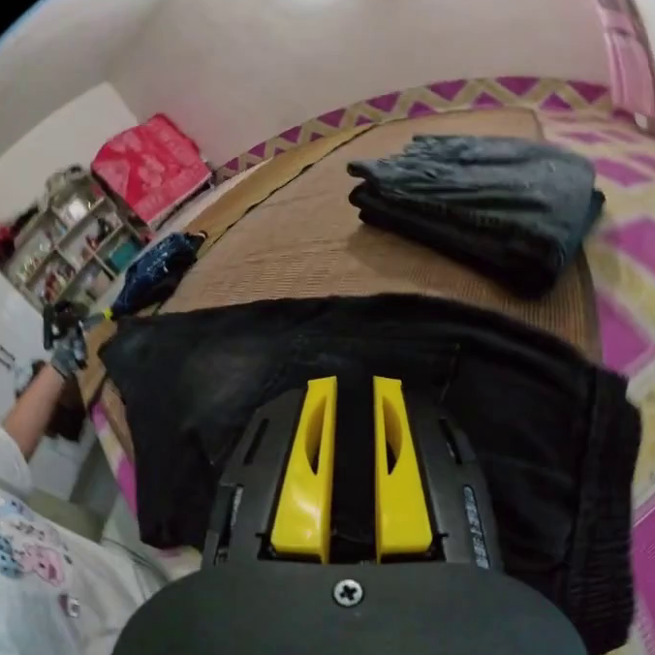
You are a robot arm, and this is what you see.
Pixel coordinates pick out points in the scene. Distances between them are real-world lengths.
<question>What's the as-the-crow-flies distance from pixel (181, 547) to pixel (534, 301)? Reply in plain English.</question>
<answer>Roughly 19.0 inches in a straight line.</answer>
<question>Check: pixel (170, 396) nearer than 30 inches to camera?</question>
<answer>yes</answer>
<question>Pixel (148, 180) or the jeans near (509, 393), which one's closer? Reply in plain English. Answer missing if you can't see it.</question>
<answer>That would be the jeans near (509, 393).</answer>
